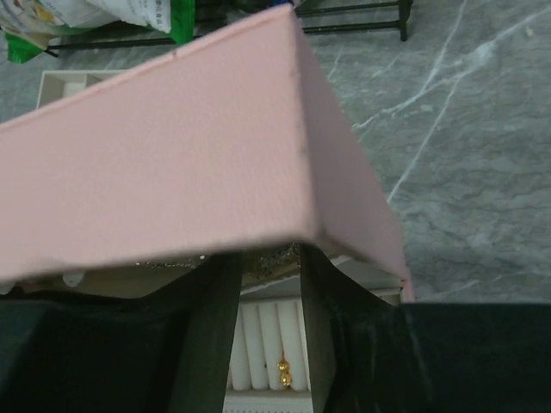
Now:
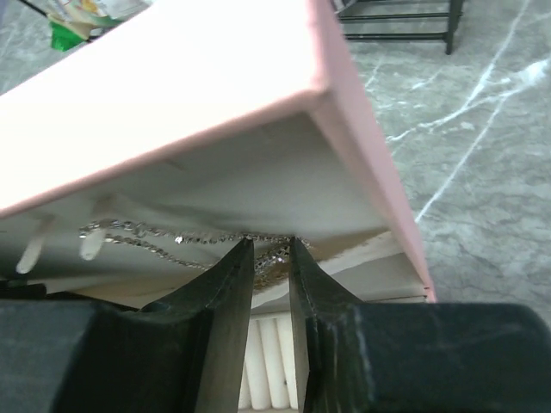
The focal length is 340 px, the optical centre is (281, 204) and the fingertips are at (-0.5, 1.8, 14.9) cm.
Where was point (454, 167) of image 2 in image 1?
[417, 148]
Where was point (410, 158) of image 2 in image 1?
[376, 144]
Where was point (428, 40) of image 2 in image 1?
[383, 28]
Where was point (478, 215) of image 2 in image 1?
[443, 192]
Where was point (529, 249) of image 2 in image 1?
[492, 219]
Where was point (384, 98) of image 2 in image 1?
[347, 87]
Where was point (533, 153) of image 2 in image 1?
[488, 129]
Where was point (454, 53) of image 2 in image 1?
[409, 40]
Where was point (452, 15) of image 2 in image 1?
[402, 4]
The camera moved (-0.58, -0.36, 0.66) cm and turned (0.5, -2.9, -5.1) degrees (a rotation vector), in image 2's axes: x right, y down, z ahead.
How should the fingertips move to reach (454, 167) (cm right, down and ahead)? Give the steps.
In image 1: (417, 148)
Lens distortion: small
With the camera's turn undone = (417, 148) rotated by (-0.5, 2.9, 5.1) degrees = (442, 163)
Shift in x = 442 - 454 = -12 px
Pixels from centre = 442 - 281 = 161 px
Depth = (focal length · move right - pixels from centre · move ahead) / shift = (340 · (-0.58) - 161 · 0.66) / (-12) = (-197.2 - 106.26) / (-12) = -303.46 / (-12) = 25.3 cm
Right of the camera = (x - centre x) · depth / focal length = (454 - 281) · 25.3 / 340 = 12.9 cm
Down from the camera = (y - centre y) · depth / focal length = (167 - 204) · 25.3 / 340 = -2.8 cm
Offset = (right, down, depth) - fingertips = (12.9, -2.8, 25.3) - (-0.5, 1.8, 14.9) = (13.4, -4.6, 10.4) cm
Between the fingers? no
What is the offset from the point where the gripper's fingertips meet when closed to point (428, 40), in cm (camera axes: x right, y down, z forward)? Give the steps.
In image 1: (383, 28)
Lens distortion: small
With the camera's turn undone = (383, 28) rotated by (-0.5, 2.9, 5.1) degrees = (417, 39)
Shift in x = 417 - 428 = -11 px
Pixels from centre = 417 - 281 = 136 px
Depth = (focal length · move right - pixels from centre · move ahead) / shift = (340 · (-0.58) - 136 · 0.66) / (-11) = (-197.2 - 89.76) / (-11) = -286.96 / (-11) = 26.1 cm
Right of the camera ≈ 11.4 cm
Down from the camera ≈ -12.8 cm
Offset = (right, down, depth) - fingertips = (11.4, -12.8, 26.1) - (-0.5, 1.8, 14.9) = (11.9, -14.6, 11.2) cm
Between the fingers? no
